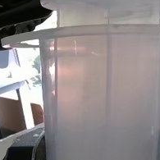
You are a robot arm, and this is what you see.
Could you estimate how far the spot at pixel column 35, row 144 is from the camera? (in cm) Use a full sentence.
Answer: The camera sees the spot at pixel column 35, row 144 at a depth of 8.4 cm.
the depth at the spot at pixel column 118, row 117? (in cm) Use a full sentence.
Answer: In camera coordinates, the spot at pixel column 118, row 117 has a depth of 7.8 cm.
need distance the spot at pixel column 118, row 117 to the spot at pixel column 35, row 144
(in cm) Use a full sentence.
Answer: The distance of the spot at pixel column 118, row 117 from the spot at pixel column 35, row 144 is about 2.3 cm.
